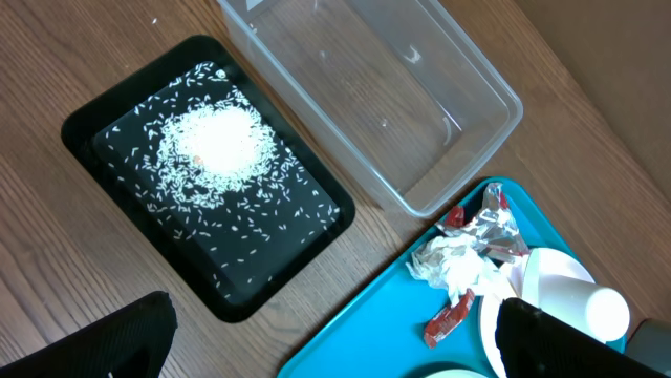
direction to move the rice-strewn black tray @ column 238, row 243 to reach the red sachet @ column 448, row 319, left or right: right
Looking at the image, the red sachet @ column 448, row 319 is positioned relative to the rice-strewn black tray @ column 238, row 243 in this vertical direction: down.
